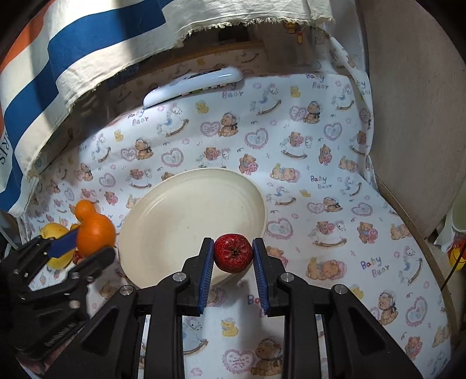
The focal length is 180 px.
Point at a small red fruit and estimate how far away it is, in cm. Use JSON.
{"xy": [232, 249], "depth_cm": 11.1}
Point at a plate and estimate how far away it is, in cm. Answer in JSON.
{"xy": [196, 204], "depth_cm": 24.8}
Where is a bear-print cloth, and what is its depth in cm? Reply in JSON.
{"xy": [298, 134], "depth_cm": 25.1}
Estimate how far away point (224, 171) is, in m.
0.262
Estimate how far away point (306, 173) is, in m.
0.275
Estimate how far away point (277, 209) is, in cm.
22.7
